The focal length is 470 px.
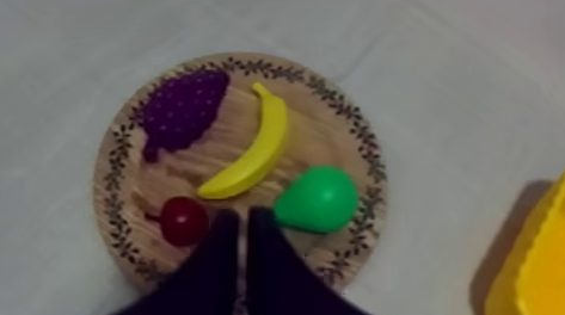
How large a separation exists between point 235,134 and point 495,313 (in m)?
0.334

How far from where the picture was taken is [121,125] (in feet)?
1.596

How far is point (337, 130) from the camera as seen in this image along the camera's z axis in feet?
1.680

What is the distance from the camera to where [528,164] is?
1.749ft

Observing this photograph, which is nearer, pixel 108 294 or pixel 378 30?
pixel 108 294

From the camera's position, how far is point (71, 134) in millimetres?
486

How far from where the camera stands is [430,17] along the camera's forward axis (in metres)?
0.612

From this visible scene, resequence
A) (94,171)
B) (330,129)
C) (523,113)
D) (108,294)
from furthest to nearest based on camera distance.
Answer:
1. (523,113)
2. (330,129)
3. (94,171)
4. (108,294)

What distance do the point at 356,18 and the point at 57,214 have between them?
0.441m

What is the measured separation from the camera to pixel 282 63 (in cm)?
53.9

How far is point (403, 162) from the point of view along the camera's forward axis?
51.4 centimetres

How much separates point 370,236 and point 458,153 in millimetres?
160

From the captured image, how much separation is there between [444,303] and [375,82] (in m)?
0.271

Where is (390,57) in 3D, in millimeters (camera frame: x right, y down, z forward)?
(137, -126, 572)

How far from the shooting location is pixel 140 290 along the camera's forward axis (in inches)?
16.32

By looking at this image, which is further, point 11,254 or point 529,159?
point 529,159

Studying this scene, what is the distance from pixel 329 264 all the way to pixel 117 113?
10.94 inches

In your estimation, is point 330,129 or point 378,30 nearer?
point 330,129

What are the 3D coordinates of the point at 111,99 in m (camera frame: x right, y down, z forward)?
(-0.197, -0.066, 0.508)

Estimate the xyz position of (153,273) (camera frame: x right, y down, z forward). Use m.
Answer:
(-0.122, 0.112, 0.424)

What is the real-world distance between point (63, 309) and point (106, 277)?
57 millimetres

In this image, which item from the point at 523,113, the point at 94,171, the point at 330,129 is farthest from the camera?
the point at 523,113

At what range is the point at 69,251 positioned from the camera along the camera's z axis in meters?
0.434
